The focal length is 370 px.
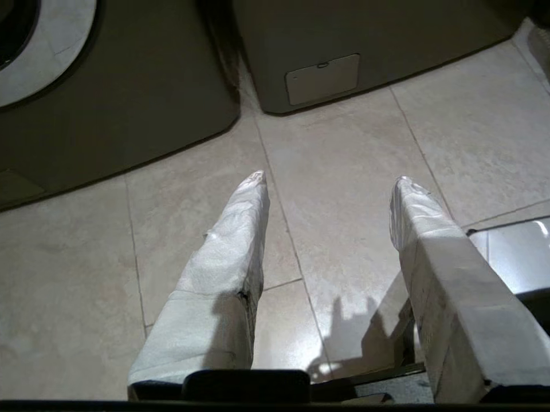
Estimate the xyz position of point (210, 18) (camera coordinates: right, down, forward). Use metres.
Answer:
(-0.119, -0.348, 0.702)

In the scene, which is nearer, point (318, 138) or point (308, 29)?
point (308, 29)

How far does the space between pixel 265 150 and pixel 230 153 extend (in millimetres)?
86

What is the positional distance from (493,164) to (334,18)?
459 mm

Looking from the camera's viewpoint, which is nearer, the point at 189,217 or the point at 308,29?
the point at 308,29

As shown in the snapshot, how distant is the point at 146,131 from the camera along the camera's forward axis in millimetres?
814

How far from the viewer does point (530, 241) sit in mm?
475

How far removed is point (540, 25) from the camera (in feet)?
2.935

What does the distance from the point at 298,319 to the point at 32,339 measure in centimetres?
57.5

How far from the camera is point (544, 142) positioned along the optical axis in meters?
0.789

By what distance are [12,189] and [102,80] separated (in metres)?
0.384

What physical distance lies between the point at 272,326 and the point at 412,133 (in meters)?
0.529

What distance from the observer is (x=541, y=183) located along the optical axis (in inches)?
29.78

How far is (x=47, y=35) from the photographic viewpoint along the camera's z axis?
0.547 meters

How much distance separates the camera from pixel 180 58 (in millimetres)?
680

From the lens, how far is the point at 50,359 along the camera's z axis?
2.627 ft

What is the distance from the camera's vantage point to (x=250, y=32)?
67.6 cm

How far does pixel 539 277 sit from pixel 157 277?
2.304 ft

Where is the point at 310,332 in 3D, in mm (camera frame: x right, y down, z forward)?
(69, 247, 726)

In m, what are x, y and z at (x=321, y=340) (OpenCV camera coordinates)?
(0.090, 0.262, 0.718)
